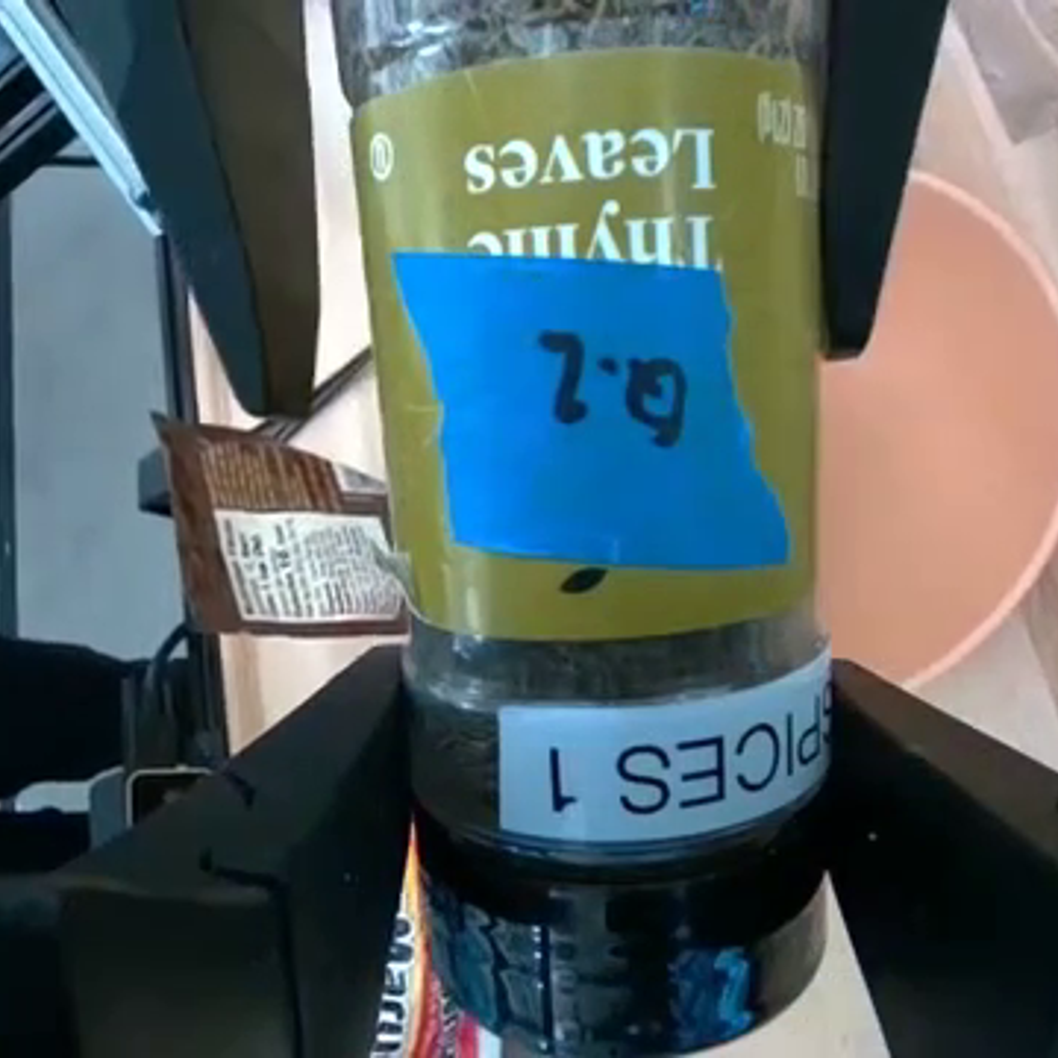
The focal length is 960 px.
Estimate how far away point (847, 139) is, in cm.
8.9
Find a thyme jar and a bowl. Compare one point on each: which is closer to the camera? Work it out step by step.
Thyme jar: pixel (586, 412), depth ≈ 7.4 cm
Bowl: pixel (968, 442), depth ≈ 26.3 cm
Compare the depths: 7.4 < 26.3
Answer: thyme jar
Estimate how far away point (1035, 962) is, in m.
0.062
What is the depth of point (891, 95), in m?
0.088
